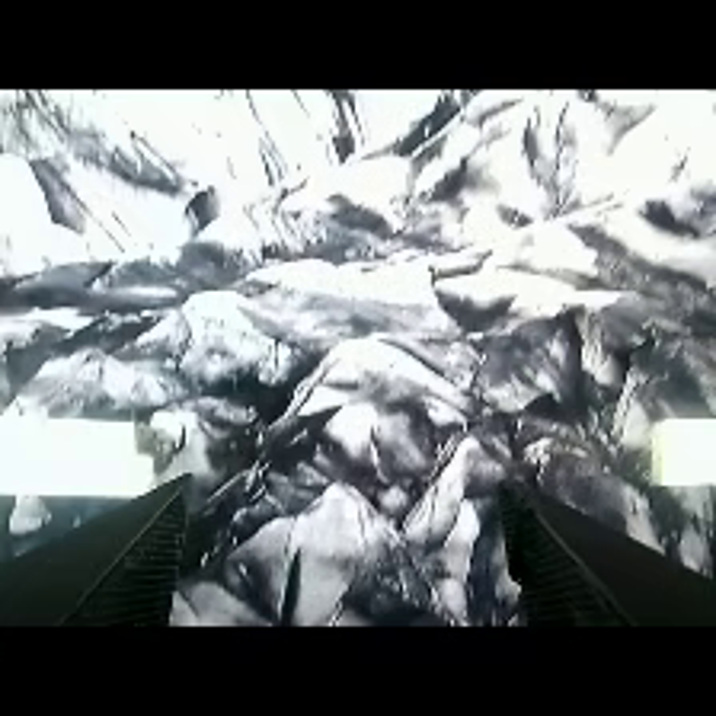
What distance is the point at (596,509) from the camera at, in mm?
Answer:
362 millimeters
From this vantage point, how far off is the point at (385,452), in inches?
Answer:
14 inches
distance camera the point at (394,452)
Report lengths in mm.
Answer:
344 millimeters
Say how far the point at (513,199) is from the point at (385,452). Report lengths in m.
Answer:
0.13 meters
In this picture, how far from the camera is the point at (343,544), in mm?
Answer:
344 millimeters
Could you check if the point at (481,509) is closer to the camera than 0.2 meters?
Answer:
No
